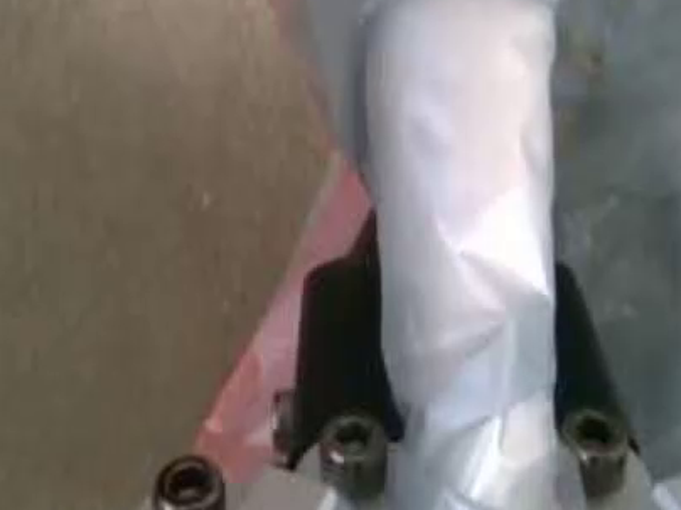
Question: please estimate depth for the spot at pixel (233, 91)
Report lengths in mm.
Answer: Looks like 338 mm.

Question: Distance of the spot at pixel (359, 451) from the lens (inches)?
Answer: 4.0 in, roughly.

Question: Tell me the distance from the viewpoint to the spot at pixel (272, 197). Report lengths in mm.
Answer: Approximately 335 mm.

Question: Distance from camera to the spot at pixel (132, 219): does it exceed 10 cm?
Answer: yes

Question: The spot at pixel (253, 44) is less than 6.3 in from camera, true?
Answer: no

